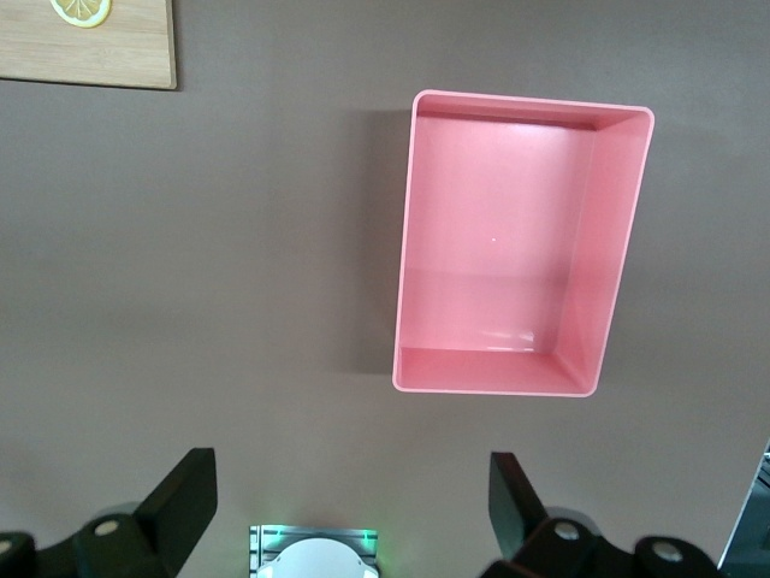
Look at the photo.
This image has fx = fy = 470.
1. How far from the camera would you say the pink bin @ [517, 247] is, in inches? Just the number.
23.2
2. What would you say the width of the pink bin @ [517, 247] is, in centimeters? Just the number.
25.5
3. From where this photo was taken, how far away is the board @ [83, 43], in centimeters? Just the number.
48.9
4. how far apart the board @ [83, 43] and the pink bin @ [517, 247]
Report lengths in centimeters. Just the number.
53.9
